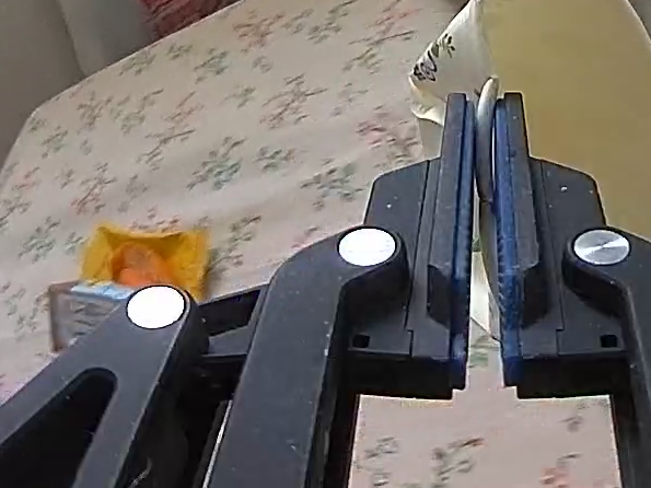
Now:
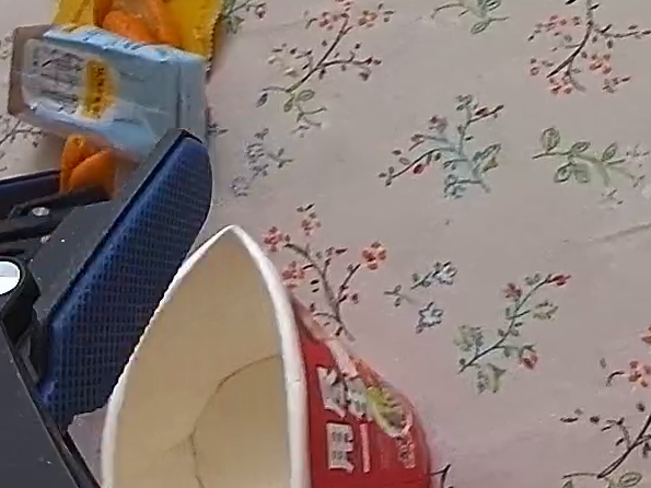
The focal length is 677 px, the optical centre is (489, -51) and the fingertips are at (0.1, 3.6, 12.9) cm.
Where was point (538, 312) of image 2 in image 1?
[460, 468]
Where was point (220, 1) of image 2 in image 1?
[206, 256]
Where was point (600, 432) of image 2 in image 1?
out of view
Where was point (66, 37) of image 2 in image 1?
[88, 291]
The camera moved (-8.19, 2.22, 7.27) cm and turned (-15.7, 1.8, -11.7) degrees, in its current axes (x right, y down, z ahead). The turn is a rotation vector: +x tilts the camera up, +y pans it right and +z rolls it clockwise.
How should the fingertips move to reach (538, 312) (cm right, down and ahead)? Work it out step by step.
Match in image 1: (460, 468)
Lens distortion: too large to triangulate
Depth by eye ≈ 22.7 cm
Right of the camera ≈ 1.9 cm
Down from the camera ≈ 13.6 cm
From the fingertips = (right, down, depth) − fingertips = (1.9, 13.6, 22.7) − (0.1, 3.6, 12.9) = (1.8, 10.0, 9.8) cm
Is that point where the fingertips would close? no
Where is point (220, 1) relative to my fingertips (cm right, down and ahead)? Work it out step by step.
Match in image 1: (206, 256)
Lens distortion: too large to triangulate
Depth by eye ≈ 33.2 cm
Right of the camera ≈ -14.0 cm
Down from the camera ≈ 2.7 cm
From the fingertips = (right, down, depth) − fingertips = (-14.0, 2.7, 33.2) − (0.1, 3.6, 12.9) = (-14.1, -0.9, 20.3) cm
Is that point where the fingertips would close? no
